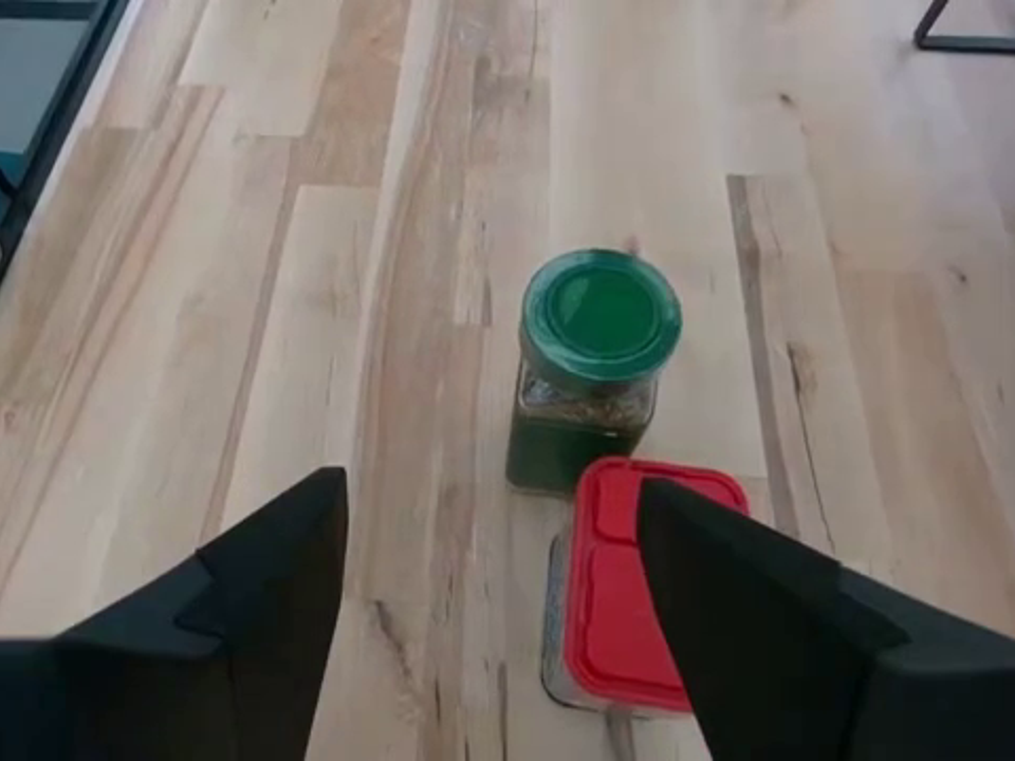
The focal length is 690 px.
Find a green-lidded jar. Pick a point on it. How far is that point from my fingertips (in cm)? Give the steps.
Where the fingertips would meet: pixel (498, 503), depth ≈ 10.9 cm
Green-lidded jar: pixel (601, 326), depth ≈ 19.3 cm
Forward = object depth − fingertip depth = 19.3 − 10.9 = 8.4 cm
Right of the fingertips ≈ 3.7 cm
Down from the fingertips ≈ -3.5 cm
Straight-line distance = √(forward² + right² + down²) = √(8.4² + 3.7² + (-3.5)²) = 9.8 cm
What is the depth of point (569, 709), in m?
0.24
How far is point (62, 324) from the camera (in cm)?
33.0
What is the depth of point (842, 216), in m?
0.34
